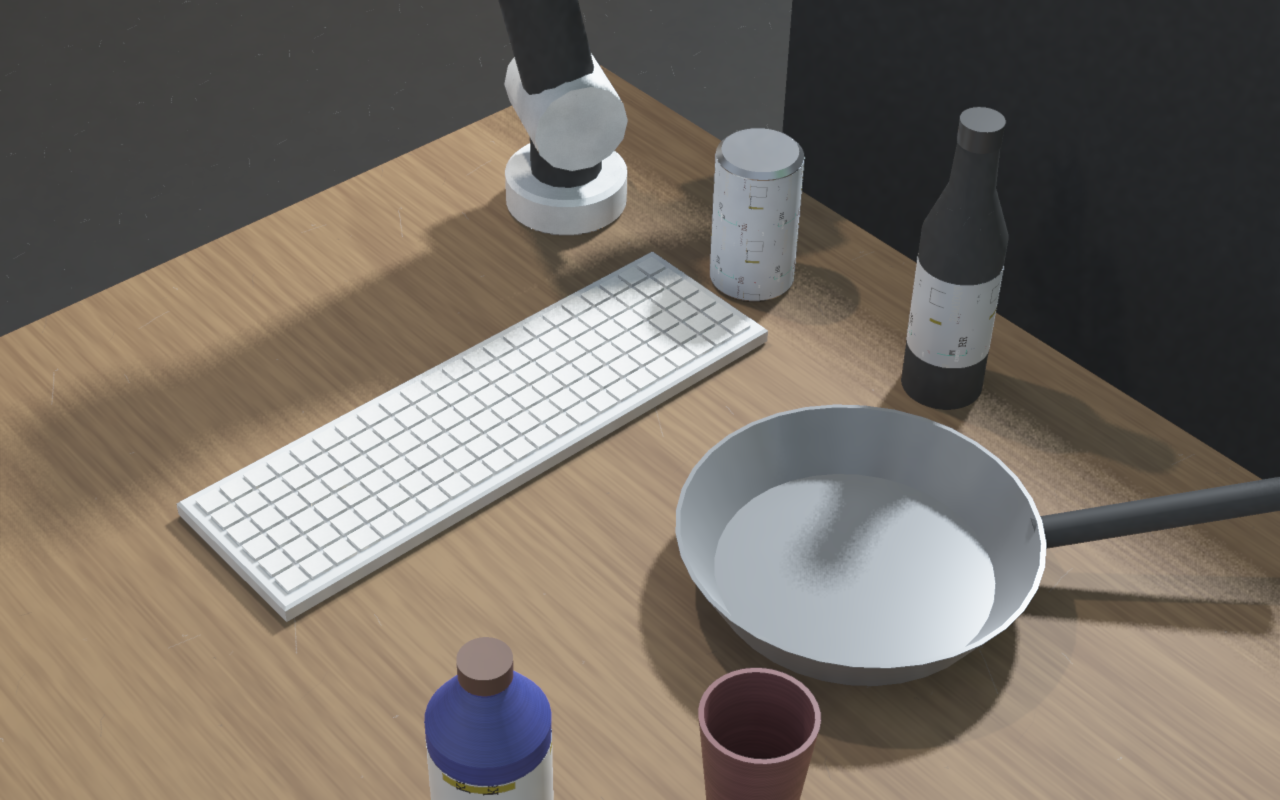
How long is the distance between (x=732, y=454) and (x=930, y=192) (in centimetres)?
65.3

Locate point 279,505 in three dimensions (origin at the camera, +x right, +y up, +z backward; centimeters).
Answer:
(-24.3, -7.1, -131.5)

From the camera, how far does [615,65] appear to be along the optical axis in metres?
2.91

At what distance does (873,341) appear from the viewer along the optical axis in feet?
4.86

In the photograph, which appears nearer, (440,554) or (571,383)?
(440,554)

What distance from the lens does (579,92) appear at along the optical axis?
1494 millimetres

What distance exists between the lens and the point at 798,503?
4.407 feet

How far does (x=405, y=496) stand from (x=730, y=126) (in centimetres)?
156.5

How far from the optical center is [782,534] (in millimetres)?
1321

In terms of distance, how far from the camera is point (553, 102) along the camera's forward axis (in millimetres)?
1492

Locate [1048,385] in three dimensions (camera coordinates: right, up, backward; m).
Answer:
(0.303, 0.011, -1.447)

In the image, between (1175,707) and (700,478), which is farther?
(700,478)

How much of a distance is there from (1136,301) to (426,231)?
64.5cm

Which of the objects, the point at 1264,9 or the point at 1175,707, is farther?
the point at 1264,9

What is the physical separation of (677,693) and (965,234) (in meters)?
0.37

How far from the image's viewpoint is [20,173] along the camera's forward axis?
2678 mm

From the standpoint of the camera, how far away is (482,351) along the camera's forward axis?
1439 millimetres

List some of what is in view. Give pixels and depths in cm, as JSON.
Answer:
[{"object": "bottle", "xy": [958, 273], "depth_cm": 134.2}, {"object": "keyboard", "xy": [465, 433], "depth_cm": 137.2}]
